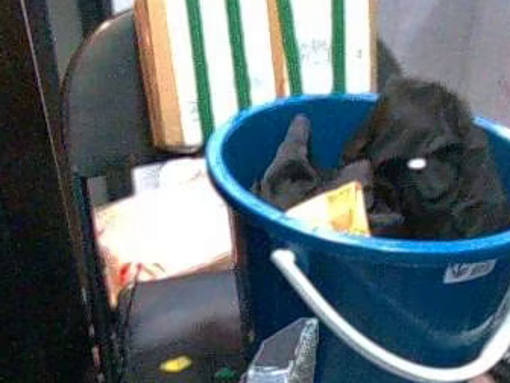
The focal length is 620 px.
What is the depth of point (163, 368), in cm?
69.4
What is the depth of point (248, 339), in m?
0.61
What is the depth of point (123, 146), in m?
0.68
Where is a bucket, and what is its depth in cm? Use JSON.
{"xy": [419, 315], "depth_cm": 45.7}
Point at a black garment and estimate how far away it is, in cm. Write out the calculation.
Position in the image: (422, 145)
Edges: (377, 206), (481, 130)
Size in pixels = √((481 − 377)² + (206 − 130)²) = 129 px
Actual size ≈ 12.7 cm
Distance = focal length × actual size / size in pixels = 620 × 12.7 / 129 = 61.0 cm
